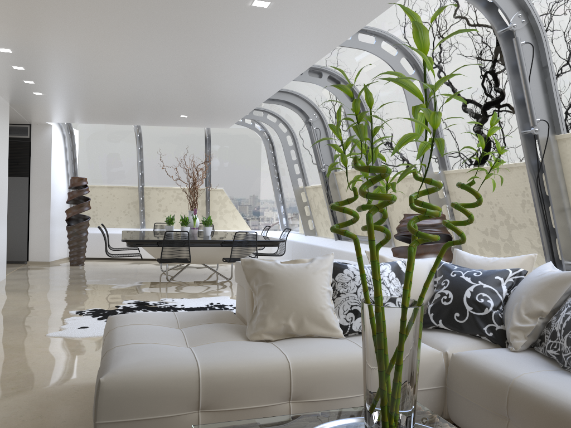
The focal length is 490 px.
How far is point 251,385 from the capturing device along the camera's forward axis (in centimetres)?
242

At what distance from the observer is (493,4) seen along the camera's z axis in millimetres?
4118

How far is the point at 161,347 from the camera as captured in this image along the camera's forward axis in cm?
262

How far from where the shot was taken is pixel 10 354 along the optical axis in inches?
159

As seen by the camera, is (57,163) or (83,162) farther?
(83,162)

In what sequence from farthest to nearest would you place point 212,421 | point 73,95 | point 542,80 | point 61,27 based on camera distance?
point 73,95 > point 61,27 > point 542,80 > point 212,421

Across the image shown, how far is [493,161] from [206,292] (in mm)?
4326

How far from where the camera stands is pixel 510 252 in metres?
5.09

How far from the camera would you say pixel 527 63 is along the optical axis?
4131mm

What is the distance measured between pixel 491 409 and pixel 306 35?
3588 mm

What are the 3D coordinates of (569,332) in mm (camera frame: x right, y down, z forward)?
(1389, 582, 2417)

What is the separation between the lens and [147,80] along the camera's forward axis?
21.3 feet

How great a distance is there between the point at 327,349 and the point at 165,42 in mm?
3664

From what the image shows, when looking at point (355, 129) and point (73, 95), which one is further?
point (73, 95)

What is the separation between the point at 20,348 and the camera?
13.8 feet

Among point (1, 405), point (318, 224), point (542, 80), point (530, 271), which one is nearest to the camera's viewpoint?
point (1, 405)

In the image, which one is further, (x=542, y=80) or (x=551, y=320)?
(x=542, y=80)

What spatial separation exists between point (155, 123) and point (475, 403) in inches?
339

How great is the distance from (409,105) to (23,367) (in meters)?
4.57

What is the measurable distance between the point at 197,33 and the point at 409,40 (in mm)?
2320

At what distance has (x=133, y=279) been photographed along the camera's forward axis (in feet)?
27.6

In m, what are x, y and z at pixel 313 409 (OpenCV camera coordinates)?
(0.14, 1.00, 2.52)

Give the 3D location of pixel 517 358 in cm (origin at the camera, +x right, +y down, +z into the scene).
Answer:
(120, 75, 257)
